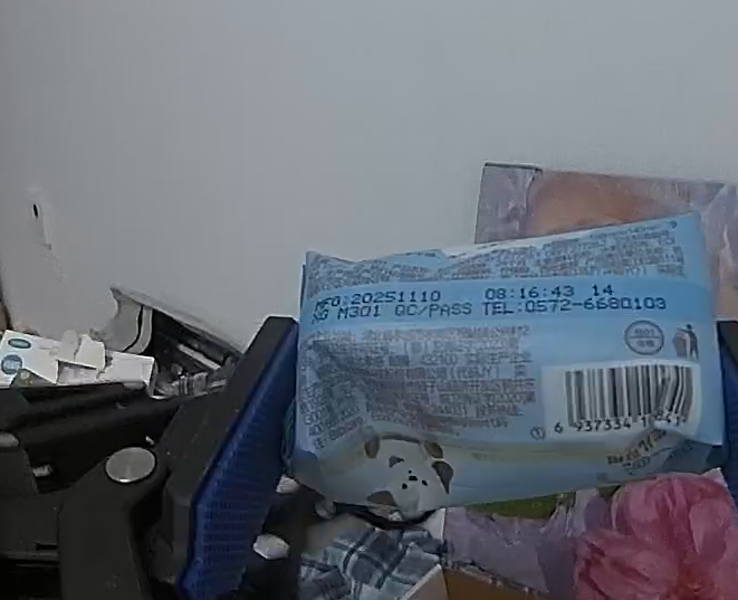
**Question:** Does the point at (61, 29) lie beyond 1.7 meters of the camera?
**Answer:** No

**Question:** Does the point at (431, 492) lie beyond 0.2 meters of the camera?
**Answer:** No

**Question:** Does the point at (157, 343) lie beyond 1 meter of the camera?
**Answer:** No

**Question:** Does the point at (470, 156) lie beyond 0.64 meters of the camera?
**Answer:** No

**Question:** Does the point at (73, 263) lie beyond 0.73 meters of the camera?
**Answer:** Yes

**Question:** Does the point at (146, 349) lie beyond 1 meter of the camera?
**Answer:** No

